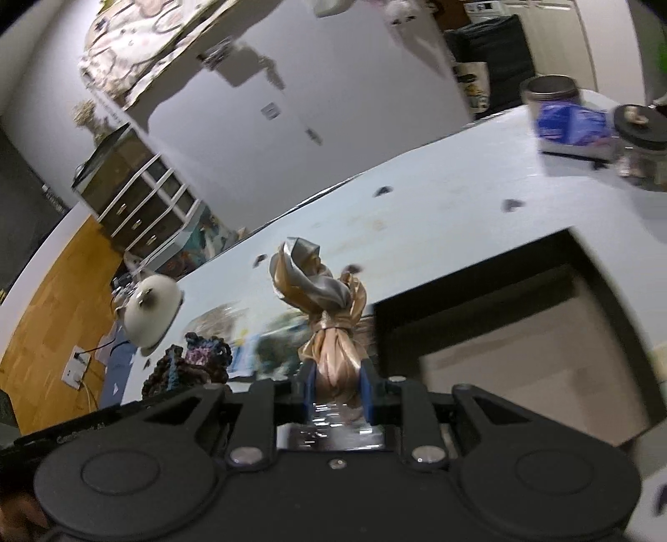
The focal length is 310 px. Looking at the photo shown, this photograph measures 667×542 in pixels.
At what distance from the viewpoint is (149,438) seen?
0.05 metres

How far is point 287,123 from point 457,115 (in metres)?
0.66

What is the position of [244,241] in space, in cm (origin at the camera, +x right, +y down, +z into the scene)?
(-21.5, -10.8, 67.0)

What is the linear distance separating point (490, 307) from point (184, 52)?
1.20m

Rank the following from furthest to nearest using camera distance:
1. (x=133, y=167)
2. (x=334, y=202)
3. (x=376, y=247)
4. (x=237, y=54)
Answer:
(x=133, y=167), (x=237, y=54), (x=334, y=202), (x=376, y=247)

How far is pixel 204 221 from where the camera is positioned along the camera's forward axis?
120.6 centimetres

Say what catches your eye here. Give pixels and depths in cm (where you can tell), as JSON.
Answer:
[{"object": "black open box", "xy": [517, 333], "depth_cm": 25.0}, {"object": "grey tin", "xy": [550, 89], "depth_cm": 35.6}, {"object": "black-lidded jar", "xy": [640, 138]}]

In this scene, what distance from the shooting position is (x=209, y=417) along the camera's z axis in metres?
0.07

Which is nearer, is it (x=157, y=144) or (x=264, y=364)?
(x=264, y=364)

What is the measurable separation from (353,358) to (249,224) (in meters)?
1.31

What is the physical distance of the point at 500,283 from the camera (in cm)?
25.3

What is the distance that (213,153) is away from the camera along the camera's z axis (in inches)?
42.87

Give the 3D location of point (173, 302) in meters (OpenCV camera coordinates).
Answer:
(-0.383, 0.031, 0.638)

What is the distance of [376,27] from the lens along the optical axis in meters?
0.77

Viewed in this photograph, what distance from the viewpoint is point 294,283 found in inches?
5.80

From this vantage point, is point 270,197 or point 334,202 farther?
point 270,197

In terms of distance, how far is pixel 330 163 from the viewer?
1.16 meters

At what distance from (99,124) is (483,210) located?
1.37m
